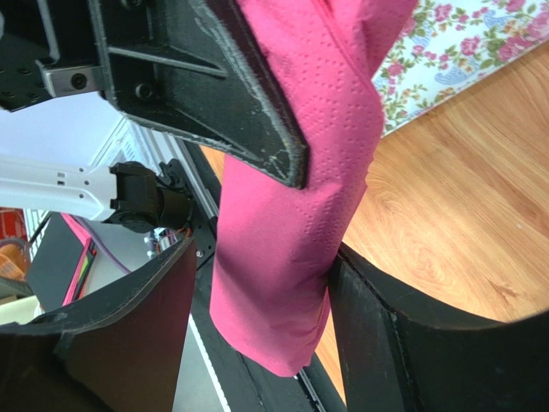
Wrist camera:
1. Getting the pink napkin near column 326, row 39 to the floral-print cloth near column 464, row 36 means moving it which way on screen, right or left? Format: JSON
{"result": "right"}
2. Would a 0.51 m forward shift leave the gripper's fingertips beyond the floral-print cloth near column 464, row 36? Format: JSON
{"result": true}
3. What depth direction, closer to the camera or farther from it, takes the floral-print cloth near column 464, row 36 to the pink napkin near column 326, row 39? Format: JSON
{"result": "closer"}
